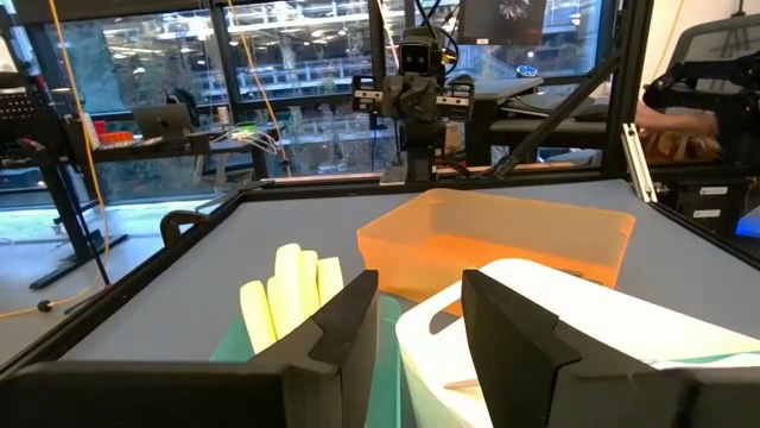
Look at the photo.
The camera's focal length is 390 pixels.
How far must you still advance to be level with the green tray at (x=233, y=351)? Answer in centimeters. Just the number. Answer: 12.9
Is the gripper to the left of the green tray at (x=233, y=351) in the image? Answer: No
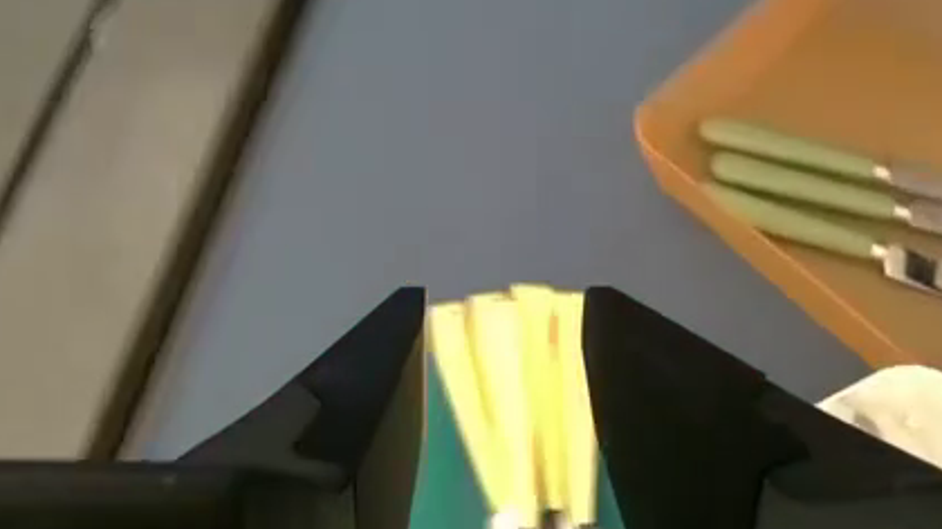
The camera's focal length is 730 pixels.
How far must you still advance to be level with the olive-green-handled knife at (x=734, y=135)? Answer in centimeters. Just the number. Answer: 32.2
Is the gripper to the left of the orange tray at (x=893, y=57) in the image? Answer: Yes
